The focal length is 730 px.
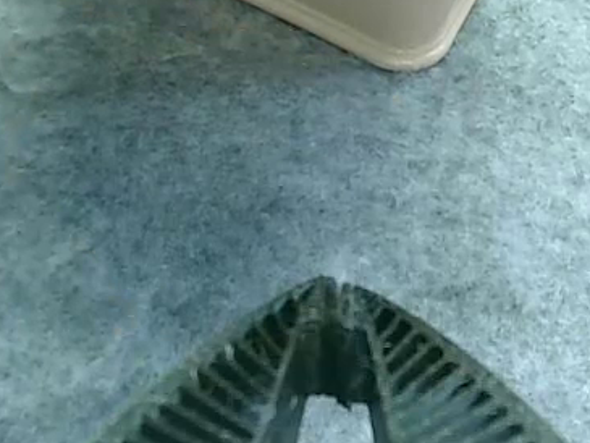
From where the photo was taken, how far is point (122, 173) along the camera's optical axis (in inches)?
7.88

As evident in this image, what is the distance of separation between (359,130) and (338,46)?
0.032 metres

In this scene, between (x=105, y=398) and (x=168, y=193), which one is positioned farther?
(x=168, y=193)

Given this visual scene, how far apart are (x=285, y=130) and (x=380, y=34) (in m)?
0.046

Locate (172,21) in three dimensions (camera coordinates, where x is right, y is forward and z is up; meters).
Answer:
(-0.038, 0.226, 0.061)

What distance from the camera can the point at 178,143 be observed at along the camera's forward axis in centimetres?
20.6

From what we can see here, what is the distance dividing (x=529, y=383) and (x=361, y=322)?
8.4cm

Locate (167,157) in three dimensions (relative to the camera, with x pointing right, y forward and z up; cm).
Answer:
(-3.4, 20.3, 1.8)

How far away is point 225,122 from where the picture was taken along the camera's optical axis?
8.28 inches

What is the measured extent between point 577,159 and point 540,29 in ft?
0.174

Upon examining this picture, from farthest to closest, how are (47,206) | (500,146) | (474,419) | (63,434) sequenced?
(500,146)
(47,206)
(63,434)
(474,419)

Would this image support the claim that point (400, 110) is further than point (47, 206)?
Yes

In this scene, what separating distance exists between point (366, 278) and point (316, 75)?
0.223 ft

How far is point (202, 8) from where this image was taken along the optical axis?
0.230 m

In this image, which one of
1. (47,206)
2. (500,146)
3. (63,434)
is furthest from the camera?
(500,146)

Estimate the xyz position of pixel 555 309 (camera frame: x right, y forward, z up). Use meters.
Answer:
(0.070, 0.193, -0.024)

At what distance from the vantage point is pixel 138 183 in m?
0.199

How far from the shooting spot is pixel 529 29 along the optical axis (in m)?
0.240

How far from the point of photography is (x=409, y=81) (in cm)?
22.4

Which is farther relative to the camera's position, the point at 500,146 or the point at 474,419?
the point at 500,146

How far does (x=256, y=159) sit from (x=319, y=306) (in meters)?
0.088

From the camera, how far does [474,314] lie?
0.190 m

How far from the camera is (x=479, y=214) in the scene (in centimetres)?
20.4
